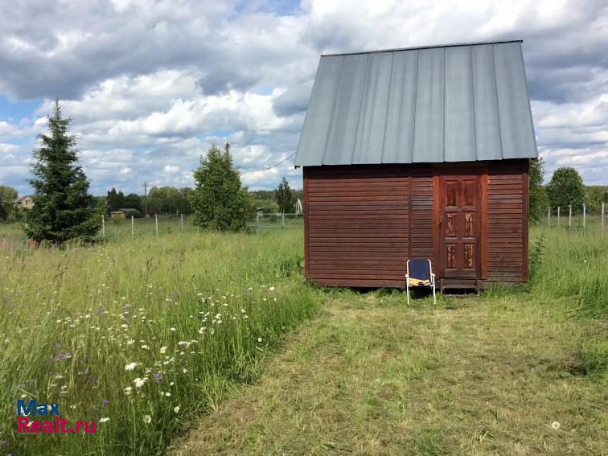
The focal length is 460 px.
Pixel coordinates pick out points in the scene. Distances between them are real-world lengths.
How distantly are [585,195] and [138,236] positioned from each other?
138 feet

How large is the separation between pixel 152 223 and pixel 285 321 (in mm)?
29930

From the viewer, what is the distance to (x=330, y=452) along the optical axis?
11.3ft

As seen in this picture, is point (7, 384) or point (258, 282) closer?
point (7, 384)

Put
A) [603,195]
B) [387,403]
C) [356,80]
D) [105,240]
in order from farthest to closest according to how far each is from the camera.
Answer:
[603,195]
[105,240]
[356,80]
[387,403]

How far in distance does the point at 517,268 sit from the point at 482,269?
65 cm

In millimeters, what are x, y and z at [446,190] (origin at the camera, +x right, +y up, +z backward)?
(2891, 765, -9203)

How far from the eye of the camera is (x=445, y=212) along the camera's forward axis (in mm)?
9203

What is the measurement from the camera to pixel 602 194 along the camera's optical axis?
62404 millimetres

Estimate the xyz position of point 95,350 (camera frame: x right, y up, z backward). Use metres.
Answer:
(-1.88, -1.10, -4.12)

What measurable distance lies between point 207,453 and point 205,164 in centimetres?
1999

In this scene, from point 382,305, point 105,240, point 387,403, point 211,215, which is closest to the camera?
point 387,403

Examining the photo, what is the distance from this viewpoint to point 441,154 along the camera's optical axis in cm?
905

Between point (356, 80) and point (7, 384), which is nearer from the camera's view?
point (7, 384)

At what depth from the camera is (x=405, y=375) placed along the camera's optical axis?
4.83m

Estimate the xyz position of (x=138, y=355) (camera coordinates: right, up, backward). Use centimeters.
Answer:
(-153, -119, -423)

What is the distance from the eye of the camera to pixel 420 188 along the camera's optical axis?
9.32m

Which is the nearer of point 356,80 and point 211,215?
point 356,80

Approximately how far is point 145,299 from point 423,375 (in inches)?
137

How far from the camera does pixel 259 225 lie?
825 inches

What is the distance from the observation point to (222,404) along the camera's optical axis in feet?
13.8

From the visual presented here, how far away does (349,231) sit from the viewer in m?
9.71

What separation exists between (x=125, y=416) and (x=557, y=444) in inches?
129
